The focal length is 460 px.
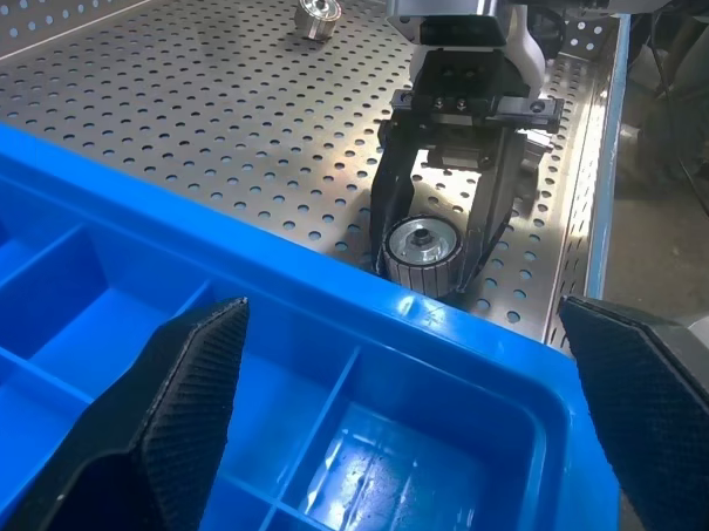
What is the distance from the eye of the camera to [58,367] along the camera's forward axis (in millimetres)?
163

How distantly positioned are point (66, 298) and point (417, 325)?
0.432 feet

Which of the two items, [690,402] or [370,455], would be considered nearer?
[690,402]

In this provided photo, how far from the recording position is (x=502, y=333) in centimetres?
12.9

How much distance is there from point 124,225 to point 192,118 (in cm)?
16.8

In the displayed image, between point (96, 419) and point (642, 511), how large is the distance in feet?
0.275

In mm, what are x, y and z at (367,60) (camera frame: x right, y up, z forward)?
(11, 170, 384)

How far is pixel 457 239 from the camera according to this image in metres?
0.198

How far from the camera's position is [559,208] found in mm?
276

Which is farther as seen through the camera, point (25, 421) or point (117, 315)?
point (117, 315)

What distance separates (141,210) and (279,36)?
310 mm

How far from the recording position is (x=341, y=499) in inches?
5.69

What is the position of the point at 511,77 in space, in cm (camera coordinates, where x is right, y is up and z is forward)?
(6.9, 8.2, 20.2)

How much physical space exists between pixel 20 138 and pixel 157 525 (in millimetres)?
164

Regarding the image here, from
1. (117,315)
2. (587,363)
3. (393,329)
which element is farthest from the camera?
(117,315)

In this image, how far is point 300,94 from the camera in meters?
0.337

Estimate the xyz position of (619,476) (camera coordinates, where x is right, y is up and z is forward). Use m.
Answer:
(0.046, -0.037, 0.079)

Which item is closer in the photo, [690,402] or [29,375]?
[690,402]

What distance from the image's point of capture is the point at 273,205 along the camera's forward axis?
25.0 centimetres

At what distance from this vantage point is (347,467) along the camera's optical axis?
150 mm

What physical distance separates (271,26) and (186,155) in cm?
20.6

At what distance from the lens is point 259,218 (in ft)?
0.796

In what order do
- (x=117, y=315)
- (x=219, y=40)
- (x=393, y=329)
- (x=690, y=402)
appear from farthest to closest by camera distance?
1. (x=219, y=40)
2. (x=117, y=315)
3. (x=393, y=329)
4. (x=690, y=402)
